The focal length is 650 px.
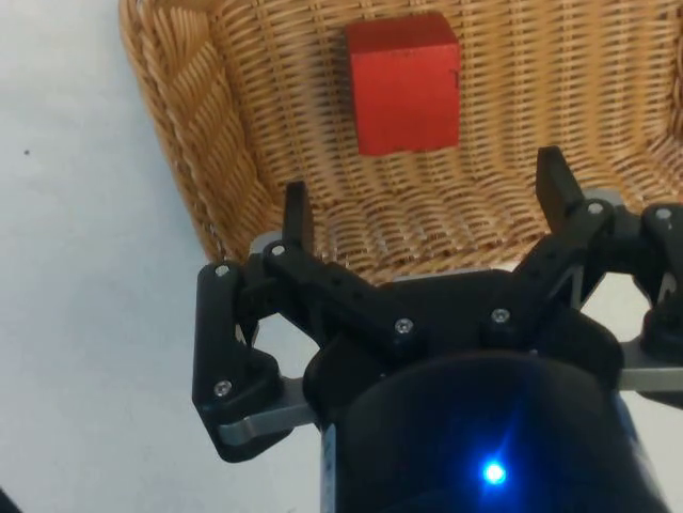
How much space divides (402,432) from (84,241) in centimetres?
35.6

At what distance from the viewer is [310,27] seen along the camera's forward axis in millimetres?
329

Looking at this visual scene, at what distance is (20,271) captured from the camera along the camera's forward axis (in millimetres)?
432

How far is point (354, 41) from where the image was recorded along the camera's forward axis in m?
0.303

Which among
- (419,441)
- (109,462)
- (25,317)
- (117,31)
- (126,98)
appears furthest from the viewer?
(109,462)

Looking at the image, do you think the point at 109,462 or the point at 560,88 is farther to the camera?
the point at 109,462

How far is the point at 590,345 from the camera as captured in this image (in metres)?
0.135

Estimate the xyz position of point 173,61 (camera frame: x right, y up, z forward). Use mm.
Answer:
(-77, 93, 295)

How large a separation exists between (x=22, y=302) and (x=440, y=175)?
0.965 ft

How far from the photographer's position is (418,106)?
0.305 m

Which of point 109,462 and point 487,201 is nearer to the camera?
point 487,201

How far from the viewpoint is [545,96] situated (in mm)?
360

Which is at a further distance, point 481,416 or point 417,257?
point 417,257

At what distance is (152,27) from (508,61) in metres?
0.182

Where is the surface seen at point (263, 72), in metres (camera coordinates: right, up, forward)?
(-0.042, 0.103, 0.342)

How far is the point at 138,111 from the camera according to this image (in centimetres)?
36.7

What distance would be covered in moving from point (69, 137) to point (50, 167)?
0.025 m

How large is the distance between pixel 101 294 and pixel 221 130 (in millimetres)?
171

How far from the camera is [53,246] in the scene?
42.0 cm

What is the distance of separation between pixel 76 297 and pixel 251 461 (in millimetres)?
219

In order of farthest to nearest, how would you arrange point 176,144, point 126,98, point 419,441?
point 126,98, point 176,144, point 419,441

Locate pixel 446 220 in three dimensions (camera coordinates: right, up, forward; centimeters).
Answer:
(6.0, 2.7, 37.5)

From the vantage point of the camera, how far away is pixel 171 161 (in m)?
0.313
